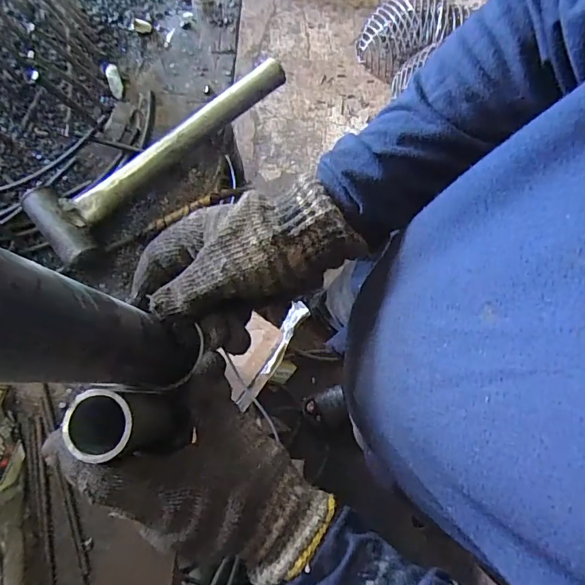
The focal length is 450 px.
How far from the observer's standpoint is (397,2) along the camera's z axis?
4.423 ft

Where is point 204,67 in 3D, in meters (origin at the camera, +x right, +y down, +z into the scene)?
(-0.081, -0.207, 0.414)

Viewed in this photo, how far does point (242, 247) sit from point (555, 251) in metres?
0.17

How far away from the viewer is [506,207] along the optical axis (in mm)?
227

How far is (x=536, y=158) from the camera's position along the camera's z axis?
0.21 metres

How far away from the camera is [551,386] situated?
190 mm

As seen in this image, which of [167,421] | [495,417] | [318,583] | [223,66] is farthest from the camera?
[223,66]

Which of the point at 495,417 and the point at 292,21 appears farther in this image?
the point at 292,21

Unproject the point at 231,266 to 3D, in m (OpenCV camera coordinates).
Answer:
(-0.039, -0.017, 0.290)

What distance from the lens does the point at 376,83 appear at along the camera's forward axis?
1.43m

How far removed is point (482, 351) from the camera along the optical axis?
0.22 metres

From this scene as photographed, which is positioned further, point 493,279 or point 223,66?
point 223,66

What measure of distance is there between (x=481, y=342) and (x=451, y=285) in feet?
0.12

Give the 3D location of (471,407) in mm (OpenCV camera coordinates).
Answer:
(89, 57, 223)

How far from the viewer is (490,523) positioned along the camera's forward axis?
0.21 m

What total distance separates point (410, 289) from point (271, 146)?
118.4cm

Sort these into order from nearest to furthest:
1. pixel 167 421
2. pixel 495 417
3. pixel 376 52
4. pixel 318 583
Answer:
pixel 495 417 < pixel 318 583 < pixel 167 421 < pixel 376 52

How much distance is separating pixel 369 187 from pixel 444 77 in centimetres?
8.5

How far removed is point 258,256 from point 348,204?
0.07 m

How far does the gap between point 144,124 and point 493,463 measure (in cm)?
38.1

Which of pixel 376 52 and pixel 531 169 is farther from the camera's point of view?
pixel 376 52

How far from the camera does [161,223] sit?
37.8cm

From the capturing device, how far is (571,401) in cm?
18.1
